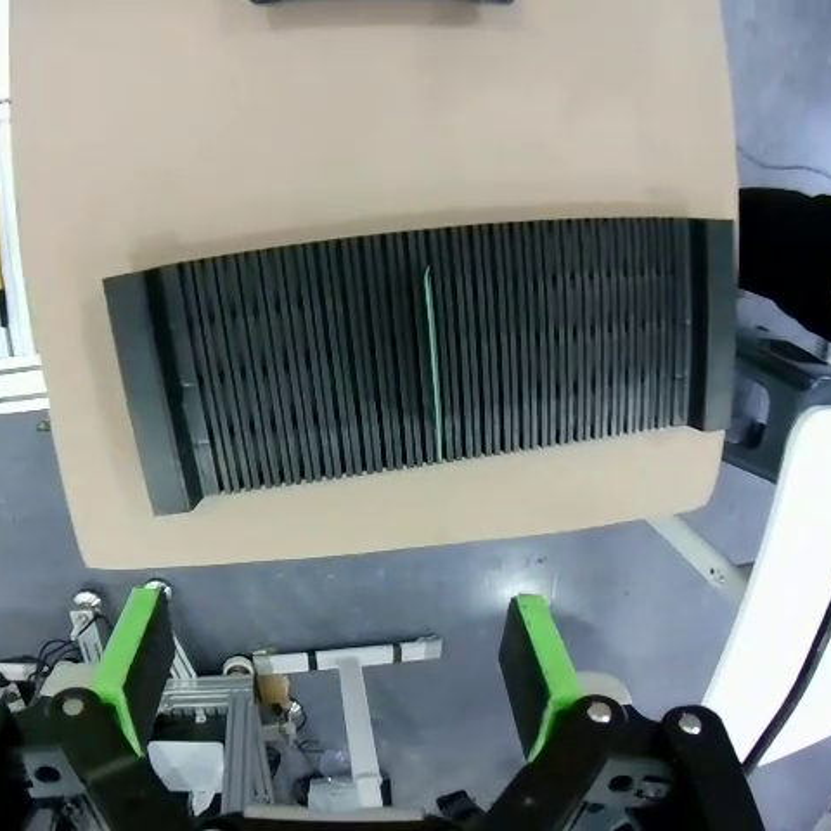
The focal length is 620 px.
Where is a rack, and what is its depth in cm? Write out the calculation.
Pixel: (291, 371)
Edge pixels: (411, 231), (449, 461)
Apparent size = sqrt((449 - 411)**2 + (461 - 231)**2) = 233 px
Actual size ~ 17.8 cm
Distance from the camera = focal length * actual size / apparent size = 620 * 17.8 / 233 = 47.4 cm
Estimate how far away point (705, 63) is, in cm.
39.5
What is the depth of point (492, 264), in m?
0.43
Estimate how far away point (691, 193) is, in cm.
43.5
